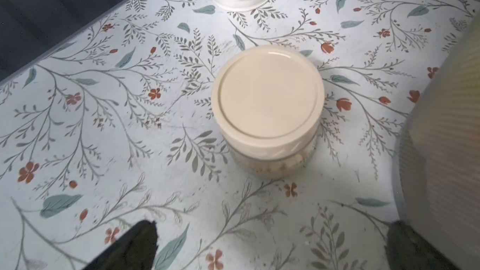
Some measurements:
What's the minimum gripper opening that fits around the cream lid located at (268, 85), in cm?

Something like 7.5 cm.

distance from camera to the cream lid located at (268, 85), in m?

About 0.165 m.

